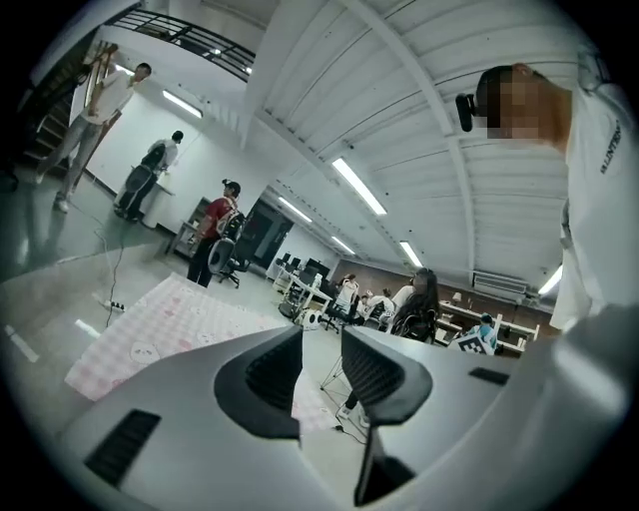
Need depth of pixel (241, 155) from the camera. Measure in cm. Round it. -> 264
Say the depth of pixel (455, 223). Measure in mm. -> 2007
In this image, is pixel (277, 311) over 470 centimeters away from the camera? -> No
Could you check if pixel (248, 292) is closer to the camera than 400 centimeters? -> Yes
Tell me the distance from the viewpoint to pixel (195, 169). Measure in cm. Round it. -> 218
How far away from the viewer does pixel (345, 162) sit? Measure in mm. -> 1736
